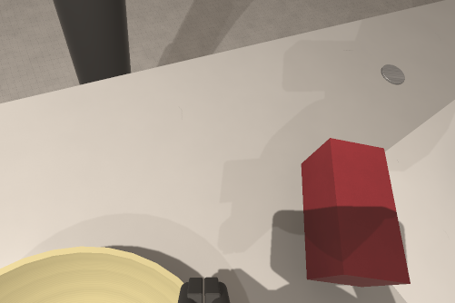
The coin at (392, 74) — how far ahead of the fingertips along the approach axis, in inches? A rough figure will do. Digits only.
6

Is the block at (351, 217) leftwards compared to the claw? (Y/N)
N.

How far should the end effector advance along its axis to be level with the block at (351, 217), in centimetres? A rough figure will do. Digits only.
4

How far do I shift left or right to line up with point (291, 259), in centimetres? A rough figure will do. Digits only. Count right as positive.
6

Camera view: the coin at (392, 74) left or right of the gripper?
right

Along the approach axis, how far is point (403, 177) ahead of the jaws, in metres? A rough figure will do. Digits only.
0.11

